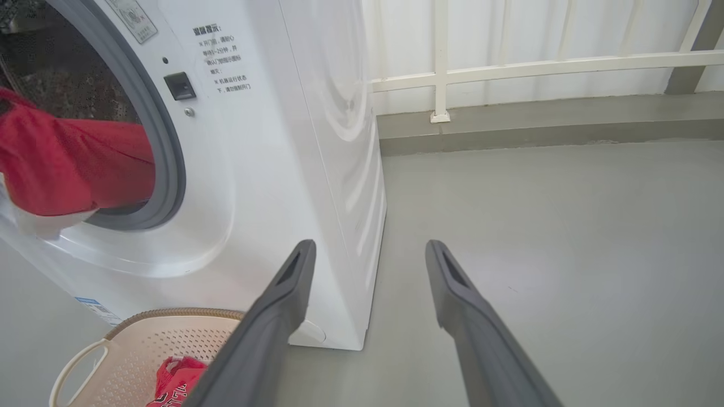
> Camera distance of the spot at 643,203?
71.9 cm
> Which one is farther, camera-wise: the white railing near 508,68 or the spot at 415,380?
The white railing near 508,68
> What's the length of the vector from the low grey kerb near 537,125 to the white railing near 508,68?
24.1 cm
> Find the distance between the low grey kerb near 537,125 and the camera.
98.5 cm
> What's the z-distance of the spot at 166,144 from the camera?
29.3 cm
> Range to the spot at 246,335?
6.6 cm
